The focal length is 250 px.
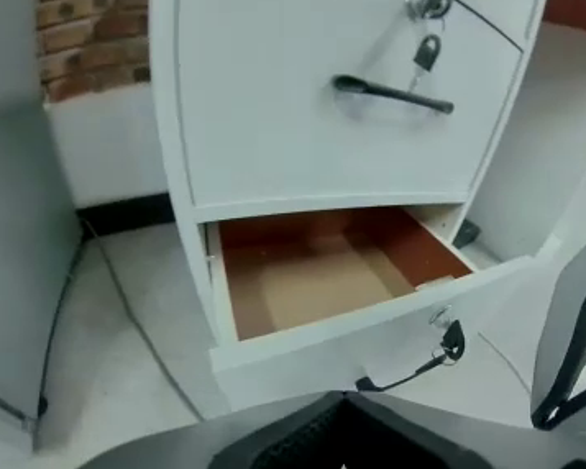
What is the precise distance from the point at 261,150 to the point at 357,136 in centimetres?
6.8

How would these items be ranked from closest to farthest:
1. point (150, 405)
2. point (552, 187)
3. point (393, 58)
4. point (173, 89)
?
point (173, 89)
point (393, 58)
point (150, 405)
point (552, 187)

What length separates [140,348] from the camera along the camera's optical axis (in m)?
0.354

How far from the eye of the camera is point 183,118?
0.433 feet

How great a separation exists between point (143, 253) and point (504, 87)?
26.49 inches

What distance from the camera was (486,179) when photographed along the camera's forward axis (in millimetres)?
643

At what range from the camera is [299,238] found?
1.395ft

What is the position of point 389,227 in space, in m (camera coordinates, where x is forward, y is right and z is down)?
(0.394, 0.160, -0.015)

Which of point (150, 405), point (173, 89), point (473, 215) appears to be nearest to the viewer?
point (173, 89)

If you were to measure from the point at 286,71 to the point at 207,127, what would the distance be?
5.4 centimetres

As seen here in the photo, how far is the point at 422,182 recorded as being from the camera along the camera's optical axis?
0.215 metres

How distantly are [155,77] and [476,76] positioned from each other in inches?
9.16

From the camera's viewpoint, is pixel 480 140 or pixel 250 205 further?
pixel 480 140

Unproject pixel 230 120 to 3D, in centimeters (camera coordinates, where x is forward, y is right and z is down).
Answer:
(14.0, -3.7, -6.6)

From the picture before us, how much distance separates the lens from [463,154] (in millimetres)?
209

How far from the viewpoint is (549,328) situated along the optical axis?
0.261ft

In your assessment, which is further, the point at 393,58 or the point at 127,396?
the point at 127,396

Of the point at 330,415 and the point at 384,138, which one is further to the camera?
the point at 384,138

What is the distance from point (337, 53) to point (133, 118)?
0.548 meters

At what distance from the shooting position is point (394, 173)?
19.9 cm

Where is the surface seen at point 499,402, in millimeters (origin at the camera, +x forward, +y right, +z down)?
(276, 354, 289)

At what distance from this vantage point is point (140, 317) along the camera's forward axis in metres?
0.402

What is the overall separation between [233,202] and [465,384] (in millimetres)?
456
